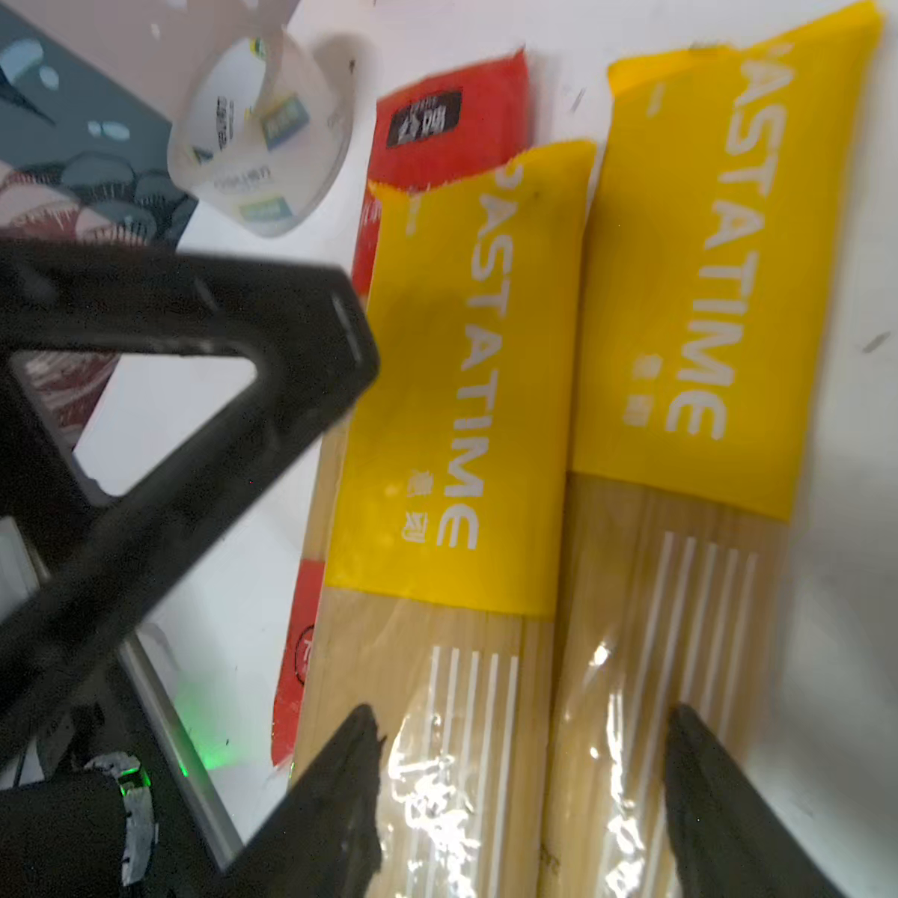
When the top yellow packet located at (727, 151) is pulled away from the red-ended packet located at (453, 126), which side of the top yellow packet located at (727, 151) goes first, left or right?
right
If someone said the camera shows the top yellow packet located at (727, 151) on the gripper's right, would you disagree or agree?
agree
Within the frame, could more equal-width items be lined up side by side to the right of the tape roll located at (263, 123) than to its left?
yes
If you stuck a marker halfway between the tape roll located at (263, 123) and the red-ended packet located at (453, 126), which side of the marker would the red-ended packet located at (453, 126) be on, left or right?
right
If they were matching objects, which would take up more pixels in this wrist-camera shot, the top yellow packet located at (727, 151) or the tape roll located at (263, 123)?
the top yellow packet
